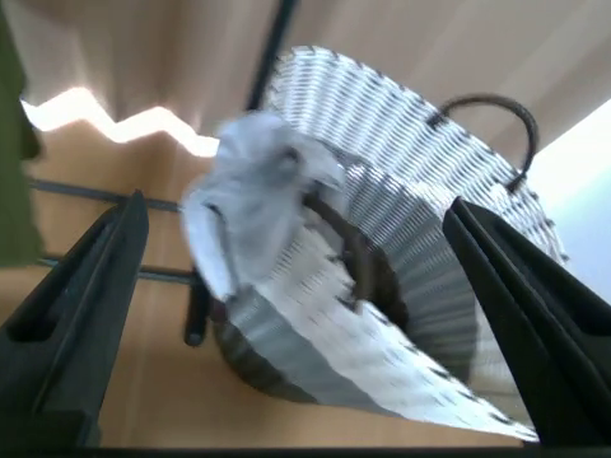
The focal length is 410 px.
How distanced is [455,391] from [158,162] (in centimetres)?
69.3

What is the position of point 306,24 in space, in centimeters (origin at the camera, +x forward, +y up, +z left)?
(68.4, 33.9, -0.1)

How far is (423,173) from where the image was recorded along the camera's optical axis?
0.599 metres

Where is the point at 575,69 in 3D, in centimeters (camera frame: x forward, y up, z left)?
(80.1, 29.6, -49.9)

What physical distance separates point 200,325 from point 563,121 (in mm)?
800

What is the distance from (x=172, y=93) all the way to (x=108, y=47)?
0.148 m

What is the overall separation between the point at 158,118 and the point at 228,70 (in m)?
0.198

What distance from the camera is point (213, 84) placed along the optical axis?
0.824 metres

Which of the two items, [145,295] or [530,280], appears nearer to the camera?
[530,280]

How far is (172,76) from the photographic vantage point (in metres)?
0.808

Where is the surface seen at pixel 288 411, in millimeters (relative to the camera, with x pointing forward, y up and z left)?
(740, -329, 31)

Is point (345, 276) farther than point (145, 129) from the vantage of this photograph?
No

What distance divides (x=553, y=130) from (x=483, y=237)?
0.886m

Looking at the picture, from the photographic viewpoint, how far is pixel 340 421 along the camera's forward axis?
773 millimetres

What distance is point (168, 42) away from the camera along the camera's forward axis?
2.432 feet

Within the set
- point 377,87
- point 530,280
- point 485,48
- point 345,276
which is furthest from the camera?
point 485,48

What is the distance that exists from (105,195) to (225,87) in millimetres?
323

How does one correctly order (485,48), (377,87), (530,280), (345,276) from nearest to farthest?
(530,280), (345,276), (377,87), (485,48)

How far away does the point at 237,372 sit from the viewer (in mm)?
716

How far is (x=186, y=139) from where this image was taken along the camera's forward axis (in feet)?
2.892

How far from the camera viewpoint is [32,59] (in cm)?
72.5

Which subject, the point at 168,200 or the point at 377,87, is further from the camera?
the point at 168,200

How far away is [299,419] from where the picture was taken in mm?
750
